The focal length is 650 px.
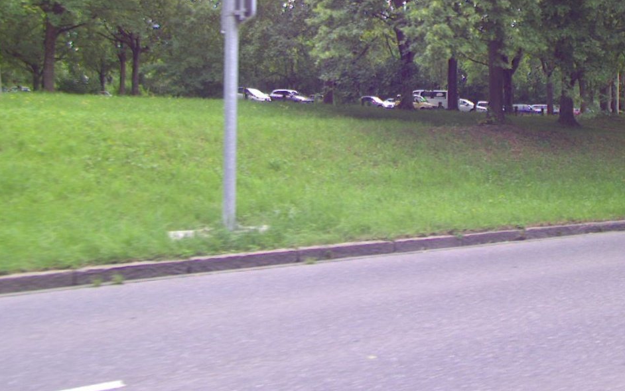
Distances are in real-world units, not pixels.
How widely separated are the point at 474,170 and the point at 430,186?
176 cm

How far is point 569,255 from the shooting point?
25.8 ft

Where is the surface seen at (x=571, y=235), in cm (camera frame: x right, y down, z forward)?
(380, 57, 936)

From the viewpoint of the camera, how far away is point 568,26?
589 inches

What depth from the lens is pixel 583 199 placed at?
1111 centimetres

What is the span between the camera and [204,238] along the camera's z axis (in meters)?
8.12

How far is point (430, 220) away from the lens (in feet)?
30.7

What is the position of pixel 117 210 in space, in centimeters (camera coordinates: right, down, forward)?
(-265, 18, 931)

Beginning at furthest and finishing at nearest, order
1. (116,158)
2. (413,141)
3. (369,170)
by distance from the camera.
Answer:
(413,141) → (369,170) → (116,158)

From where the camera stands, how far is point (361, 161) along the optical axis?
13.0m

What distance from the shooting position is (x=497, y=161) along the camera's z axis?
14.3 m

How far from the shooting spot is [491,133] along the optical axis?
16.5 metres

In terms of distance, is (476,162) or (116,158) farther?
(476,162)

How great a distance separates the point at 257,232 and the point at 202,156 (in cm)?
431

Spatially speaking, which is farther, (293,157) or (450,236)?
(293,157)

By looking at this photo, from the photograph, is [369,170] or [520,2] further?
[520,2]

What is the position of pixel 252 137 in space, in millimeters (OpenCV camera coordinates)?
(-1207, -1157, 13466)

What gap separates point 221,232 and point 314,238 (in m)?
1.17

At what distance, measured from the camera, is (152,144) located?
12243mm

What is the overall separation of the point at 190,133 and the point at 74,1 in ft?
64.5

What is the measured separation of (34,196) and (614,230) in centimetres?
853

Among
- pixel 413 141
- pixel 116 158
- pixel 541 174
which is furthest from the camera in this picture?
pixel 413 141

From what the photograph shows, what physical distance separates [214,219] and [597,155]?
11248 mm
